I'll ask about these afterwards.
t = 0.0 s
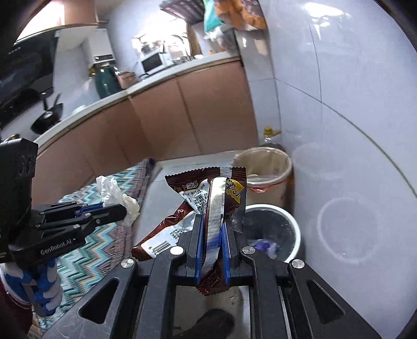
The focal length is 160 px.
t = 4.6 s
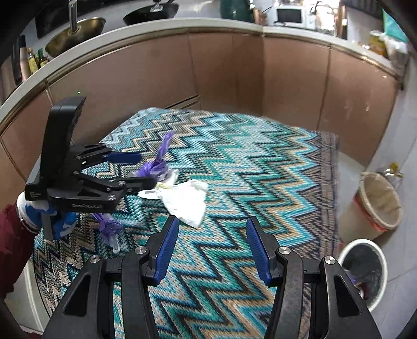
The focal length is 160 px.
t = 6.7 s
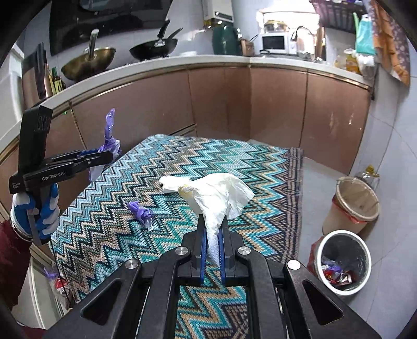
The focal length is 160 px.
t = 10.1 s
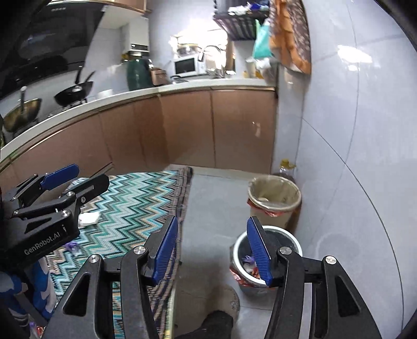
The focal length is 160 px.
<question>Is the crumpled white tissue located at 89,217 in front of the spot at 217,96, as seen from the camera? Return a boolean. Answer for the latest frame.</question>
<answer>true</answer>
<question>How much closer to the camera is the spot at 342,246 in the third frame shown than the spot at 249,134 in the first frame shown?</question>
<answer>26.0 inches</answer>
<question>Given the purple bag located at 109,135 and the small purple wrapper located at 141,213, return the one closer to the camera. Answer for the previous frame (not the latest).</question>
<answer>the purple bag</answer>
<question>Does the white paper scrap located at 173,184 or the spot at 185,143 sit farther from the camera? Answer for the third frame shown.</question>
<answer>the spot at 185,143</answer>
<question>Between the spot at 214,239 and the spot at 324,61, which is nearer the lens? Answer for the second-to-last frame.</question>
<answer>the spot at 214,239</answer>
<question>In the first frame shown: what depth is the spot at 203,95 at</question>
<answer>38.3 inches</answer>
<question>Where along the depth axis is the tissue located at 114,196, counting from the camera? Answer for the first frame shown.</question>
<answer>6.0 inches</answer>
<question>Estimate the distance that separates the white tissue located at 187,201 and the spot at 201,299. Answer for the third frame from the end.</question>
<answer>4.9 inches</answer>
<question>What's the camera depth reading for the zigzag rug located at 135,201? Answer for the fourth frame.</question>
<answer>17.5 inches</answer>
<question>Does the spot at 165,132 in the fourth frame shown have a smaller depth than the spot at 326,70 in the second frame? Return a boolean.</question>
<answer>false</answer>
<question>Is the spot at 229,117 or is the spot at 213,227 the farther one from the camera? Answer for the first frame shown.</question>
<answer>the spot at 229,117</answer>
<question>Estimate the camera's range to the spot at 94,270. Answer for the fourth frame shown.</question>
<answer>2.1 inches</answer>
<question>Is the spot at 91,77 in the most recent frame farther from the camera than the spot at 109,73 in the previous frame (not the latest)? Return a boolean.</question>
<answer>true</answer>
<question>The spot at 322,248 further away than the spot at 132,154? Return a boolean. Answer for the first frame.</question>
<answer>false</answer>
